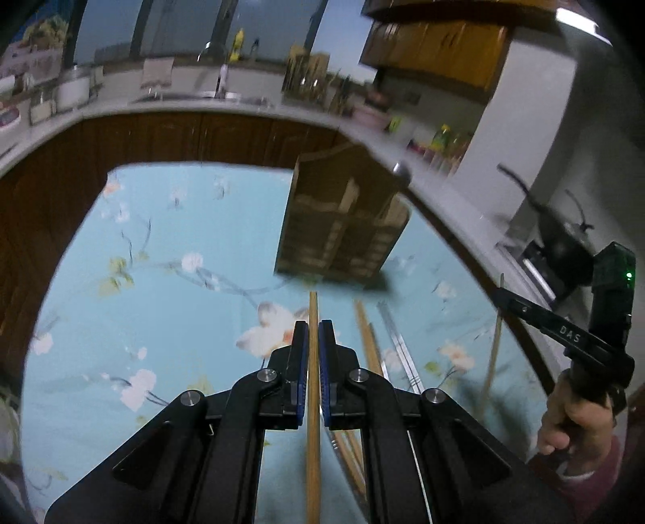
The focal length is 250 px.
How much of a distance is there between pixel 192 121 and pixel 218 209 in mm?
914

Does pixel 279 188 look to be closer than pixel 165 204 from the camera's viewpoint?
No

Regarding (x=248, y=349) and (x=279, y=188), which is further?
(x=279, y=188)

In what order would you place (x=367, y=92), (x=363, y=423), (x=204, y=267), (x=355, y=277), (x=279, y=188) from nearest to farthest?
(x=363, y=423), (x=204, y=267), (x=355, y=277), (x=279, y=188), (x=367, y=92)

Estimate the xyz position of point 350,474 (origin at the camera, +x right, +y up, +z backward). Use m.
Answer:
(0.038, -0.195, -0.168)

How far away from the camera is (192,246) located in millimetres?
328

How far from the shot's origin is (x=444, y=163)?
0.955 meters

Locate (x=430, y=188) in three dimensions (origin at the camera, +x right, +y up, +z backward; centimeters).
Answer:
(38.6, 24.5, -71.2)

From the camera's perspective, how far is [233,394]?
6.9cm

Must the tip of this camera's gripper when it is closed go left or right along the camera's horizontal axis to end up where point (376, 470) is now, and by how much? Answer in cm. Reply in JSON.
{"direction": "right", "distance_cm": 1.6}

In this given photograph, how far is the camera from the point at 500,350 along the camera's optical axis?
0.337m

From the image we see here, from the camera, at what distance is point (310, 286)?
13.26 inches

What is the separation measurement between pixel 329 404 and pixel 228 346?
19.7 cm

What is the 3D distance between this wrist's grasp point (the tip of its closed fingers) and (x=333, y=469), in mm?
159

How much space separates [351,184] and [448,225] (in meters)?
0.434

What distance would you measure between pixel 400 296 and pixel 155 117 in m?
1.277

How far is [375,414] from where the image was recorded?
61mm

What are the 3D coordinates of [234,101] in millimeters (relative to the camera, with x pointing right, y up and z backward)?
(-420, 904, -1122)

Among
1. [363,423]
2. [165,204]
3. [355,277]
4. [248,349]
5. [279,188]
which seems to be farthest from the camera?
[279,188]

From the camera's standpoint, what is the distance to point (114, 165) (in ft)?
3.093

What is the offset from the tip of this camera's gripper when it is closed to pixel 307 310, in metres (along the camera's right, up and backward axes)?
(-0.004, -0.021, -0.175)

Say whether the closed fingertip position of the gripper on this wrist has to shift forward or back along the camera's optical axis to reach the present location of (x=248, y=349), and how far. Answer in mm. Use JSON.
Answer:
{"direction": "forward", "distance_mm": 114}

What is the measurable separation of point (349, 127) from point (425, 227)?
0.897 metres

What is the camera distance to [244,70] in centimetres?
122.4

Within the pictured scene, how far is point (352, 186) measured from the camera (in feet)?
0.943

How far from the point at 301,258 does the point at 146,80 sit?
176.6 centimetres

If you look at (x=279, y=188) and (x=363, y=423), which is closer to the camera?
(x=363, y=423)
